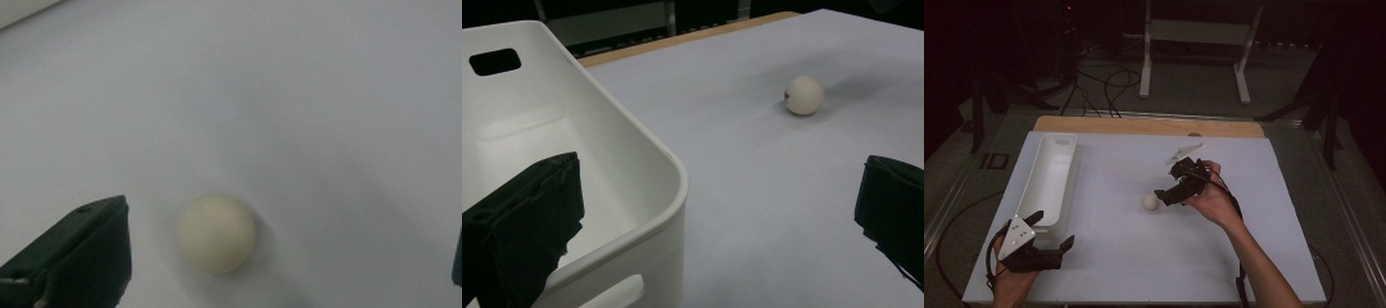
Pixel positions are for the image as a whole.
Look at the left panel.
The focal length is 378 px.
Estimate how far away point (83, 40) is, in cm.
26.3
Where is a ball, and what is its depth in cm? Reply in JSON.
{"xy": [216, 232], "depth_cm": 17.5}
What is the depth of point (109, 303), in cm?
7.8
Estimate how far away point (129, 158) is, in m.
0.229
